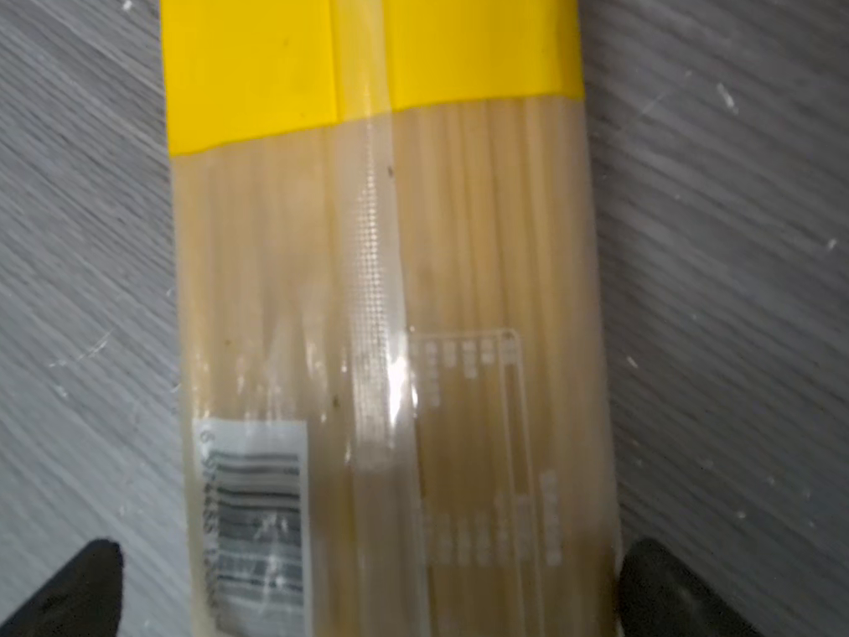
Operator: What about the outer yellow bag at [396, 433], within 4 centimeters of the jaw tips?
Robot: yes
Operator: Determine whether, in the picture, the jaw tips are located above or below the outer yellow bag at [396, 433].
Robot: below
